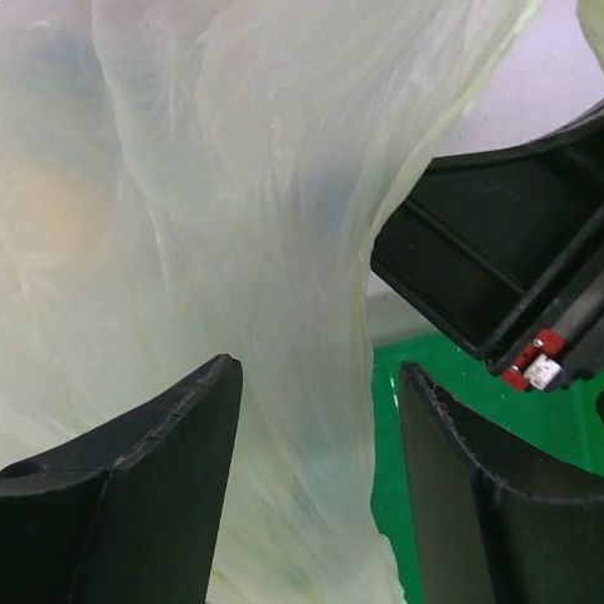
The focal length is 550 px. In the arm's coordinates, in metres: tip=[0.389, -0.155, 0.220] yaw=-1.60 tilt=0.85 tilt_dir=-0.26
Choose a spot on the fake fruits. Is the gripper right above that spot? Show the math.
Fake fruits: at (57, 214)
Going straight down, the gripper lands at: (252, 318)
Error right in the picture ≈ -0.112 m
Error up in the picture ≈ 0.060 m
Picture right, in the arm's axes = (cos(yaw), sin(yaw)) = (cos(-1.60), sin(-1.60)) = (-0.029, -1.000)
Picture up, in the arm's axes = (-sin(yaw), cos(yaw)) = (1.000, -0.029)
Move = error right · picture right + error up · picture up = -0.112 · (-0.029, -1.000) + 0.060 · (1.000, -0.029) = (0.063, 0.110) m
Goal = tip + move = (0.389, -0.155) + (0.063, 0.110) = (0.452, -0.045) m
Length of the move = √(0.063² + 0.110²) = 0.127 m
Lined up (within 0.02 m)? 0.127 ≥ 0.02, so no
